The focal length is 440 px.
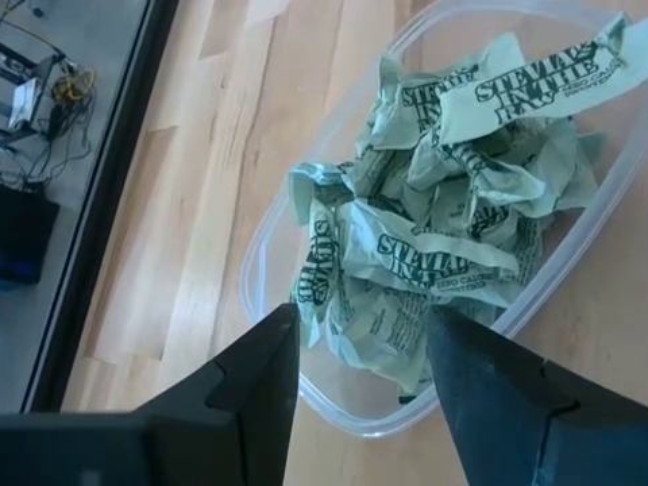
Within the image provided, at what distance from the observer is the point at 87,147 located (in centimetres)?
226.1

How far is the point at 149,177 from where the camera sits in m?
0.319

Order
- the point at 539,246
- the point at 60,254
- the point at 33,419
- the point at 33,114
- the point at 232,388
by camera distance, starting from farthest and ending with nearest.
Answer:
the point at 33,114 > the point at 60,254 > the point at 539,246 > the point at 232,388 > the point at 33,419

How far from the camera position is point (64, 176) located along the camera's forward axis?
232.0cm

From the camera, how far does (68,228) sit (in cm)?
212.1

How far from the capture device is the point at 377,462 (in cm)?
16.7

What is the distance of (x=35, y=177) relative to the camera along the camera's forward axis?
2.492m

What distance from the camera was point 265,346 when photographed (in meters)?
0.080

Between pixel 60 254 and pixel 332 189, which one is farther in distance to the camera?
pixel 60 254

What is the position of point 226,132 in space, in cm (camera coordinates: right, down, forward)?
(-6.3, -7.1, 28.3)

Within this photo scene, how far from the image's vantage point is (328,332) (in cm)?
14.5

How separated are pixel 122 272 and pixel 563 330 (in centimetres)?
27.1

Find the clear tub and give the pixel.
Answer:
(485, 215)

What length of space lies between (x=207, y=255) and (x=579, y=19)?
21.3cm

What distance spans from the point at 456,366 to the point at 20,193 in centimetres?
256.0

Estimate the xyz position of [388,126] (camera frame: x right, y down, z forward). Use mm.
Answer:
(22, -40, 150)

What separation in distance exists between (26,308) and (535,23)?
2527 mm

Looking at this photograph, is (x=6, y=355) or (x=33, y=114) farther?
(x=33, y=114)
